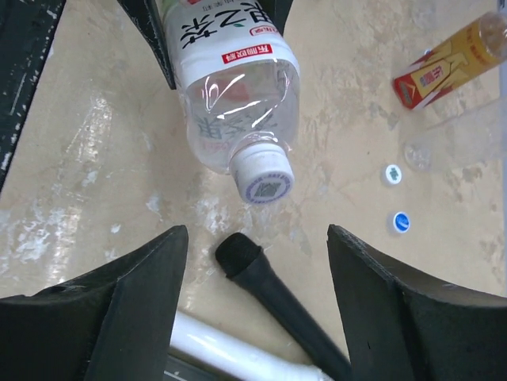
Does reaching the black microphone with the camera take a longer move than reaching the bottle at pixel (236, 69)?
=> yes
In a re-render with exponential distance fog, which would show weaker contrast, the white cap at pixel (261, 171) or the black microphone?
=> the black microphone
